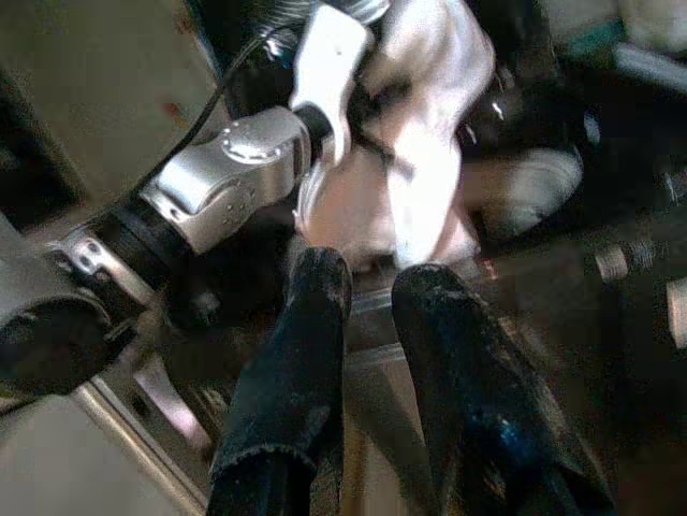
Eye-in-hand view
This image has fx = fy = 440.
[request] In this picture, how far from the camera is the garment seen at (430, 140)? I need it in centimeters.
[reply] About 39.3 cm.
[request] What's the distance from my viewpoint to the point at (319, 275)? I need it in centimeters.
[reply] 9.1 cm from the camera.
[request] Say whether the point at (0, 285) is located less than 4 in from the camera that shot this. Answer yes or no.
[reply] no
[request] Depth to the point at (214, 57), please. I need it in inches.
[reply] I'd estimate 24.5 in.
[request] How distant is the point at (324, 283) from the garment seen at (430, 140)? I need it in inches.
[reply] It's about 13.1 in.
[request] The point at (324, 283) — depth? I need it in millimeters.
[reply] About 88 mm from the camera.
